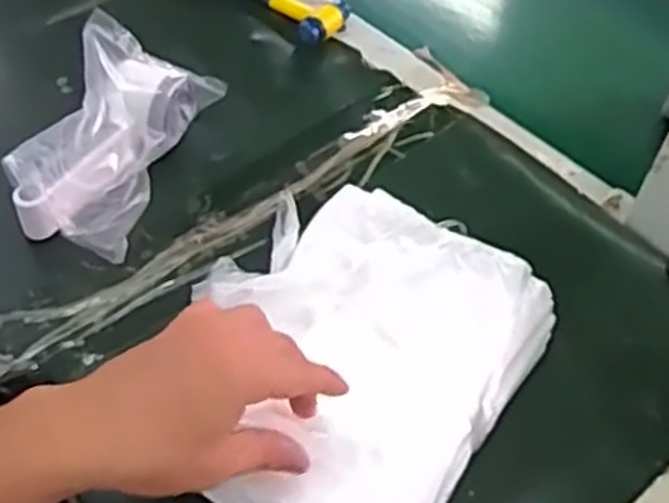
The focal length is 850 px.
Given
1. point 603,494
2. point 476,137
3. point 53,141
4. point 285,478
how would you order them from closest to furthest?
point 285,478, point 603,494, point 53,141, point 476,137

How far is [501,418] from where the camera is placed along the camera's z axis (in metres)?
0.52

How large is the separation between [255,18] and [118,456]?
490mm

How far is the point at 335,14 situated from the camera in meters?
0.76

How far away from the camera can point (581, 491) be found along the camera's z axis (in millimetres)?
510

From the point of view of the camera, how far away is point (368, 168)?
645 mm

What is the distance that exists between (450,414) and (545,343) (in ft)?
0.31

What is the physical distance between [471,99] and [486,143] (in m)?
0.08

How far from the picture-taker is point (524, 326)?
0.53 meters

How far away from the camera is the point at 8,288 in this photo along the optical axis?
1.889ft

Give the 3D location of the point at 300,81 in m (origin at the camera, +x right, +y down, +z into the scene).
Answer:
(-0.030, -0.147, 0.723)

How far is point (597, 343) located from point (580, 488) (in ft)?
0.32

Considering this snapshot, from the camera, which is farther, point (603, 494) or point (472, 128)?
point (472, 128)

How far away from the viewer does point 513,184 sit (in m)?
0.63

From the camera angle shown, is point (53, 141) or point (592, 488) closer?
point (592, 488)

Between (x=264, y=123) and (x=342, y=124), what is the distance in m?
0.06

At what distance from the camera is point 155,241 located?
0.60 m

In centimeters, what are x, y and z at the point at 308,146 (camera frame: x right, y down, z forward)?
(-2.1, -8.4, 67.3)

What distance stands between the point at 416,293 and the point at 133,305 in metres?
0.19

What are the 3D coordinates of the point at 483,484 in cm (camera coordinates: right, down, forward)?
(8.3, 13.0, 50.2)

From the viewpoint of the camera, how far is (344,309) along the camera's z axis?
19.75 inches

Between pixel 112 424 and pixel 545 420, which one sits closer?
pixel 112 424

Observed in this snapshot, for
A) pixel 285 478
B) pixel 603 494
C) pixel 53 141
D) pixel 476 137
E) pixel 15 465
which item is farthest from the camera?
pixel 476 137
